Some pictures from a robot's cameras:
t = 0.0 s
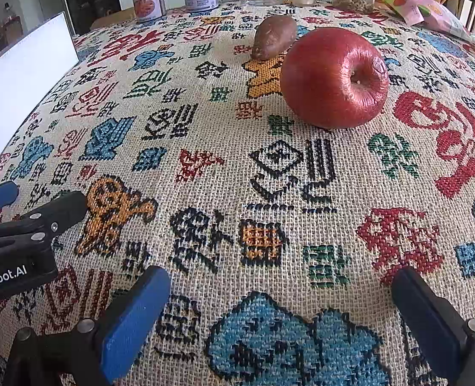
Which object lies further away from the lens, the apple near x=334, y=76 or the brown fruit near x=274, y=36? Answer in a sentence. When the apple near x=334, y=76 and the brown fruit near x=274, y=36 are compared by camera distance, the farther is the brown fruit.
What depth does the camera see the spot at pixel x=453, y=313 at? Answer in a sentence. The distance between the camera and the spot at pixel x=453, y=313 comes out to 5.6 cm.
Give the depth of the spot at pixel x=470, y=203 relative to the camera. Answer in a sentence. The spot at pixel x=470, y=203 sits 11.2 cm from the camera.
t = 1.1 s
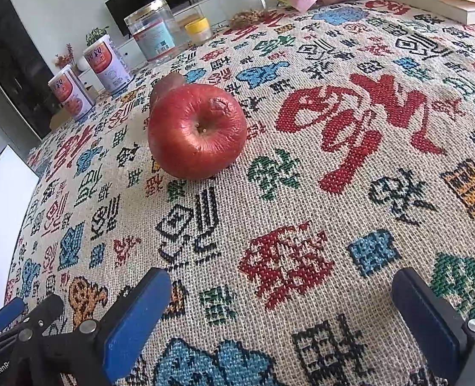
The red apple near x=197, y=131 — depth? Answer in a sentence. From the lens, the red apple near x=197, y=131 is about 16.1 cm away.
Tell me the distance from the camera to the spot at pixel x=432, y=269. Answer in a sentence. The camera sees the spot at pixel x=432, y=269 at a depth of 9.3 cm.
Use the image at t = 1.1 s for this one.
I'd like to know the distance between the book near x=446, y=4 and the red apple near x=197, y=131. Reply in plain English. Straight-line distance, the book near x=446, y=4 to the red apple near x=197, y=131: 40.3 cm.
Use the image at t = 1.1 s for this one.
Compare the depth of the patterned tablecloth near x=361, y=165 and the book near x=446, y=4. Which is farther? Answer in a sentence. Of the patterned tablecloth near x=361, y=165 and the book near x=446, y=4, the camera is farther from the book.
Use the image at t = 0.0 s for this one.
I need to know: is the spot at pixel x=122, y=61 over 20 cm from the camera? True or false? True
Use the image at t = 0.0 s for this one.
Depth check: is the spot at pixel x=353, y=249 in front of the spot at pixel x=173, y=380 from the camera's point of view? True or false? False
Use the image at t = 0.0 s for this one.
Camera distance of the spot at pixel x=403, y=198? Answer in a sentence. The distance from the camera to the spot at pixel x=403, y=198 is 12.3 cm.
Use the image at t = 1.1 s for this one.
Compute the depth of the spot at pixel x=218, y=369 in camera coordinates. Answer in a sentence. Measured from the camera, the spot at pixel x=218, y=369 is 10.7 cm away.
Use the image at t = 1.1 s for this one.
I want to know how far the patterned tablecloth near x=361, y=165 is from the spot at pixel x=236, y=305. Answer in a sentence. The patterned tablecloth near x=361, y=165 and the spot at pixel x=236, y=305 sit about 10.8 cm from each other.
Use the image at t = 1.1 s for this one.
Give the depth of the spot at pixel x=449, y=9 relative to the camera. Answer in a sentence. Looking through the camera, the spot at pixel x=449, y=9 is about 21.4 cm away.
